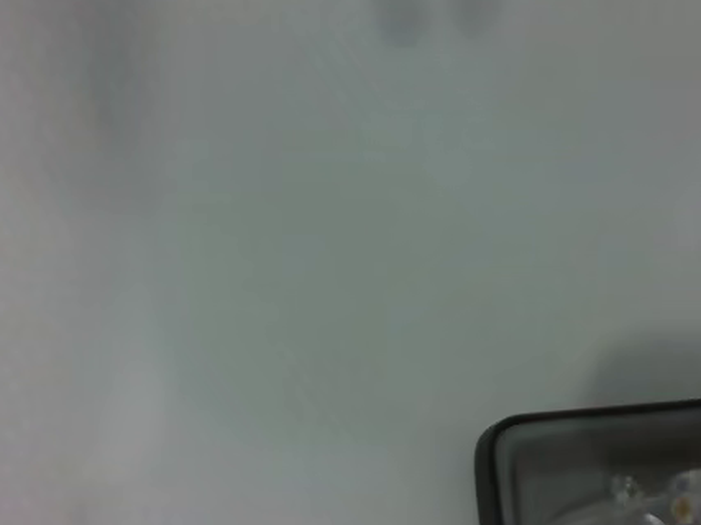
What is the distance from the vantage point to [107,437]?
23.8 centimetres

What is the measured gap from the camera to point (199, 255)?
0.250 metres

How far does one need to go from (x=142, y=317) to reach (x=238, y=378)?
0.091 feet

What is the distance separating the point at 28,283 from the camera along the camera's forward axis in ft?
0.804

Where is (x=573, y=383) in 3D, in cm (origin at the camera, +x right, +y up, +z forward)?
(5.7, -3.1, 25.0)

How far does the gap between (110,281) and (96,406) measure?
0.100 feet

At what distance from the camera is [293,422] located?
9.53 inches

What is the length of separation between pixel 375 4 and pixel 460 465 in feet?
0.406

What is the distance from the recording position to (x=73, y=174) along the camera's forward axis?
252 millimetres

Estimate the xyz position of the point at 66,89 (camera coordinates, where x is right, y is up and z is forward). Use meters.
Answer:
(-0.071, 0.043, 0.257)

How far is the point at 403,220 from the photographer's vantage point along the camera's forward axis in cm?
25.7

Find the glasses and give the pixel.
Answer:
(680, 499)

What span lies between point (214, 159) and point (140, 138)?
1.9cm

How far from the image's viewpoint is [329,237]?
0.834 feet

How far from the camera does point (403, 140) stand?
0.262 metres
